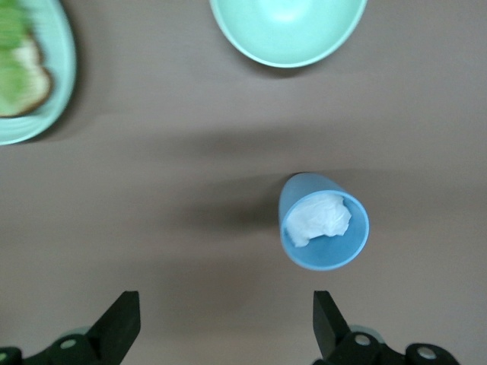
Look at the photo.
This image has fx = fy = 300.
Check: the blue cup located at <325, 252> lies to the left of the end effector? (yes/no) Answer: no
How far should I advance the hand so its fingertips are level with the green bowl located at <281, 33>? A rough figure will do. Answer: 153 mm
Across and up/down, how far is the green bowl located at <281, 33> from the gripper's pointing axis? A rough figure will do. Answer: right by 47 mm and up by 205 mm
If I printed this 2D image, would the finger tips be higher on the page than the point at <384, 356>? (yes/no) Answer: yes
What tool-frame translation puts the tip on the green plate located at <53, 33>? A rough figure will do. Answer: left by 188 mm, up by 206 mm and forward by 155 mm
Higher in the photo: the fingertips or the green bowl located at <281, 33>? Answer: the green bowl located at <281, 33>
